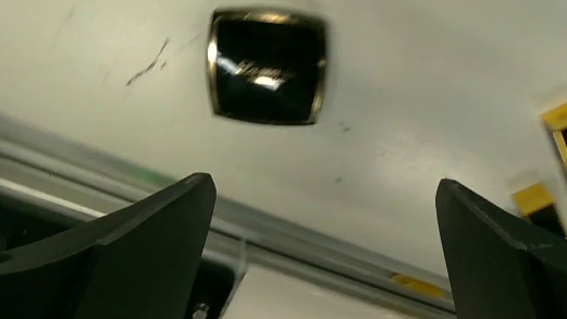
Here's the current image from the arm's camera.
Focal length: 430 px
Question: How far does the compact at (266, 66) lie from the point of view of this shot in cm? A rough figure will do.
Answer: around 24 cm

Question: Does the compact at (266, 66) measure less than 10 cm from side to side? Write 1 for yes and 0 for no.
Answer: 1

